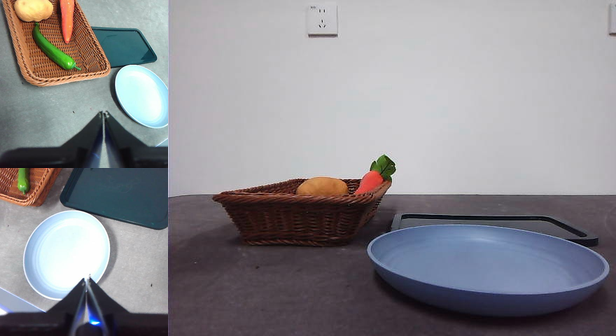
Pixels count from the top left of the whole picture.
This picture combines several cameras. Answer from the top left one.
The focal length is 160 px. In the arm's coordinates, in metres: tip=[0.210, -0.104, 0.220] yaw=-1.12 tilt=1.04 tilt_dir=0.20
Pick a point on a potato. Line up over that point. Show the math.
Potato: pixel (33, 9)
Going straight down, the gripper lands at: (57, 163)
Offset right in the image: about -0.124 m
Offset up in the image: about 0.317 m
Image right, in the arm's axes = (cos(yaw), sin(yaw)) = (cos(-1.12), sin(-1.12)) = (0.436, -0.900)
Image up, in the arm's axes = (-sin(yaw), cos(yaw)) = (0.900, 0.436)
Move = offset right * image right + offset up * image up = -0.124 * (0.436, -0.900) + 0.317 * (0.900, 0.436) = (0.231, 0.250) m
Target = tip + move = (0.210, -0.104) + (0.231, 0.250) = (0.441, 0.146) m
Distance to move = sqrt(0.231^2 + 0.250^2) = 0.340 m
Lined up already (within 0.02 m)? 0.340 >= 0.02, so no
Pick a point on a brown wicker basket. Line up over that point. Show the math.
Brown wicker basket: pixel (27, 70)
Going straight down, the gripper lands at: (57, 163)
Offset right in the image: about -0.090 m
Offset up in the image: about 0.133 m
Image right, in the arm's axes = (cos(yaw), sin(yaw)) = (cos(-1.12), sin(-1.12)) = (0.436, -0.900)
Image up, in the arm's axes = (-sin(yaw), cos(yaw)) = (0.900, 0.436)
Move = offset right * image right + offset up * image up = -0.090 * (0.436, -0.900) + 0.133 * (0.900, 0.436) = (0.080, 0.139) m
Target = tip + move = (0.210, -0.104) + (0.080, 0.139) = (0.290, 0.035) m
Distance to move = sqrt(0.080^2 + 0.139^2) = 0.160 m
Lined up already (within 0.02 m)? 0.160 >= 0.02, so no
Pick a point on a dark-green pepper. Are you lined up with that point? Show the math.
Dark-green pepper: pixel (52, 52)
Going straight down, the gripper lands at: (57, 163)
Offset right in the image: about -0.058 m
Offset up in the image: about 0.218 m
Image right, in the arm's axes = (cos(yaw), sin(yaw)) = (cos(-1.12), sin(-1.12)) = (0.436, -0.900)
Image up, in the arm's axes = (-sin(yaw), cos(yaw)) = (0.900, 0.436)
Move = offset right * image right + offset up * image up = -0.058 * (0.436, -0.900) + 0.218 * (0.900, 0.436) = (0.171, 0.147) m
Target = tip + move = (0.210, -0.104) + (0.171, 0.147) = (0.381, 0.043) m
Distance to move = sqrt(0.171^2 + 0.147^2) = 0.225 m
Lined up (within 0.02 m)? 0.225 >= 0.02, so no
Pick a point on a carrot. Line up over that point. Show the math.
Carrot: pixel (67, 19)
Going straight down, the gripper lands at: (57, 163)
Offset right in the image: about -0.041 m (as if seen from straight overhead; perspective puts the point's pixel right of the landing spot)
Offset up in the image: about 0.337 m
Image right, in the arm's axes = (cos(yaw), sin(yaw)) = (cos(-1.12), sin(-1.12)) = (0.436, -0.900)
Image up, in the arm's axes = (-sin(yaw), cos(yaw)) = (0.900, 0.436)
Move = offset right * image right + offset up * image up = -0.041 * (0.436, -0.900) + 0.337 * (0.900, 0.436) = (0.285, 0.184) m
Target = tip + move = (0.210, -0.104) + (0.285, 0.184) = (0.495, 0.080) m
Distance to move = sqrt(0.285^2 + 0.184^2) = 0.339 m
Lined up already (within 0.02 m)? 0.339 >= 0.02, so no
